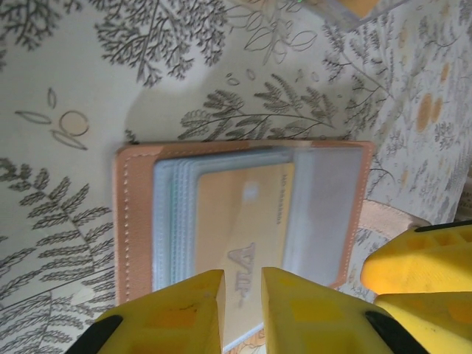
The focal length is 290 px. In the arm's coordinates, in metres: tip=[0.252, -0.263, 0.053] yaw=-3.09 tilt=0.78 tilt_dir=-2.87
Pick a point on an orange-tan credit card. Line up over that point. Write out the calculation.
Orange-tan credit card: at (243, 214)
Spot straight below the gripper: (201, 255)
Offset right in the image ≈ 0.022 m
Offset up in the image ≈ 0.011 m
Image right, in the arm's axes = (cos(yaw), sin(yaw)) = (cos(-3.09), sin(-3.09)) = (-0.999, -0.052)
Image up, in the arm's axes = (-sin(yaw), cos(yaw)) = (0.052, -0.999)
Move = offset right × image right + offset up × image up = 0.022 × (-0.999, -0.052) + 0.011 × (0.052, -0.999) = (-0.021, -0.012) m
New position = tip + move = (0.252, -0.263) + (-0.021, -0.012) = (0.231, -0.275) m
Distance to move = √((-0.021)² + (-0.012)²) = 0.024 m
Lined up before the move (within 0.02 m)? 0.024 ≥ 0.02, so no
